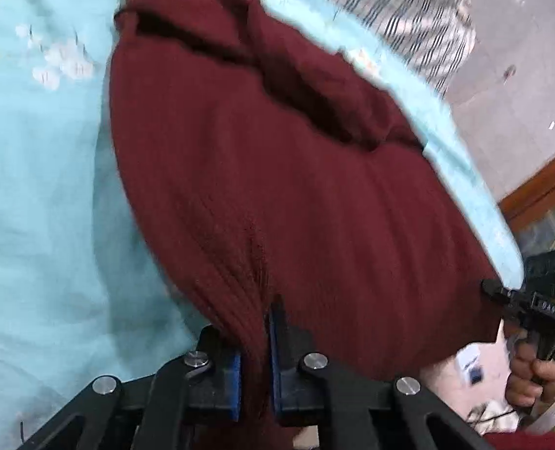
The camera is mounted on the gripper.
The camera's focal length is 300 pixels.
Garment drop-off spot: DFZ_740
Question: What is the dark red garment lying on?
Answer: A light blue cloth

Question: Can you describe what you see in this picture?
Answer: A dark red garment is spread out on a light blue cloth with pale flower shapes, with black gripper parts at the bottom and another black device near a hand at the right.

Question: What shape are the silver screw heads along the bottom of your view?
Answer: The silver screw heads are round.

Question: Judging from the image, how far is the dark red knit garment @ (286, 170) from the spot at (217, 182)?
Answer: 6 cm

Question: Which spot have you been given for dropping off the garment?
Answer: The garment drop-off spot is DFZ_740.

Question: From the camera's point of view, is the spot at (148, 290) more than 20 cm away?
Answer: No

